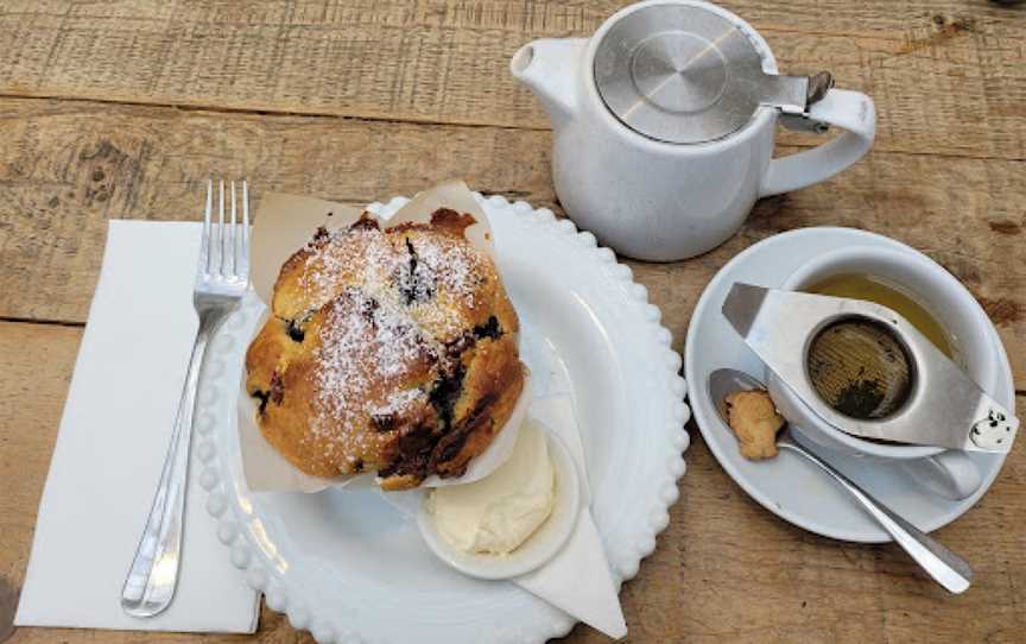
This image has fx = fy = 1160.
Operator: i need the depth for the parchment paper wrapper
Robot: Around 51.0 cm.
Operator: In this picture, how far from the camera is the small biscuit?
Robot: Roughly 50.1 cm.
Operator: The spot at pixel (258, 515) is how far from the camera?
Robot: Its depth is about 48.5 cm.
